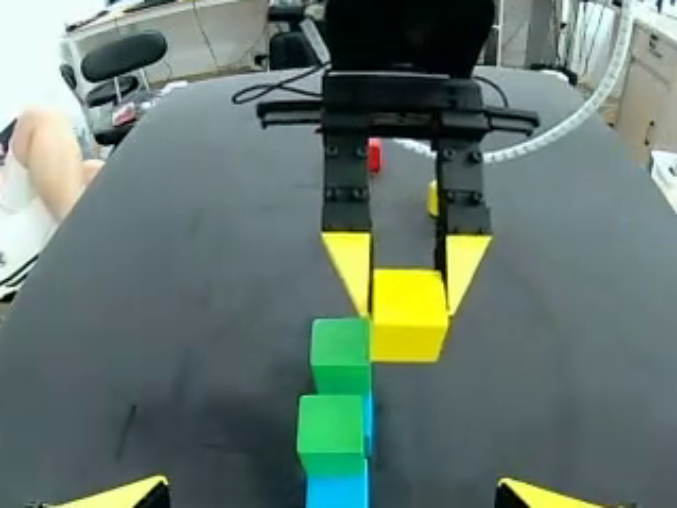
Please work out how wide the green cube at pixel 332,430 is.
Answer:
Looks like 3.0 centimeters.
For the log: distance between the green cube at pixel 332,430 and the blue cube at pixel 336,498?
Answer:
Somewhere around 3.6 centimeters.
